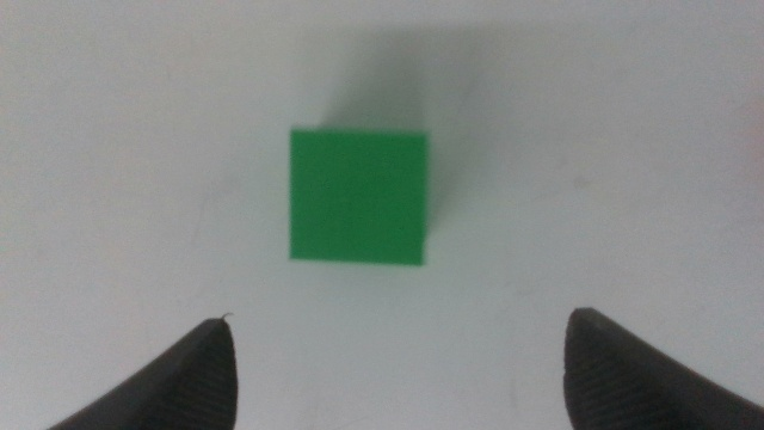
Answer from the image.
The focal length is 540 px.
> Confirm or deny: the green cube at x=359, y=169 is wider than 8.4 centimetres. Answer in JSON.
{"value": false}
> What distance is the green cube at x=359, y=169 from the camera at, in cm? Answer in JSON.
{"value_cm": 18.7}
